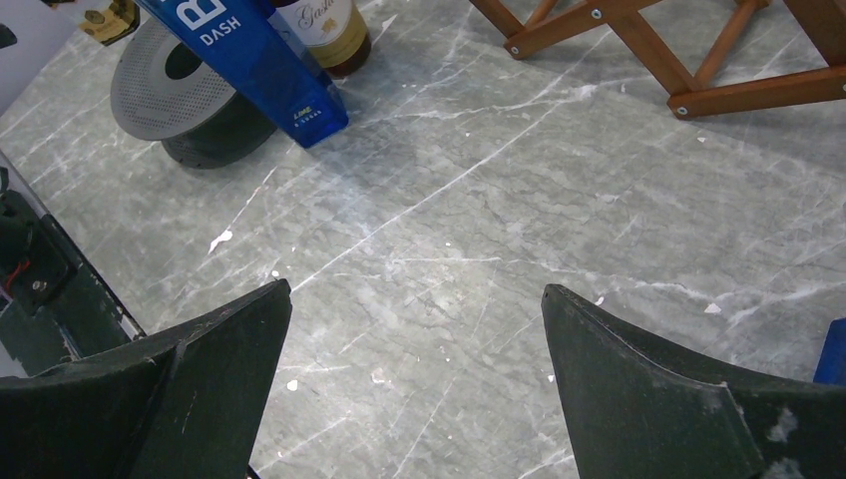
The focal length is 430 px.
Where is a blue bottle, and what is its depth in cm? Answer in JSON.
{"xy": [221, 27], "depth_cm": 31.1}
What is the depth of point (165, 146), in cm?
51.6
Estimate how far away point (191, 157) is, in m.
0.497
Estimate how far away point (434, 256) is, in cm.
37.5
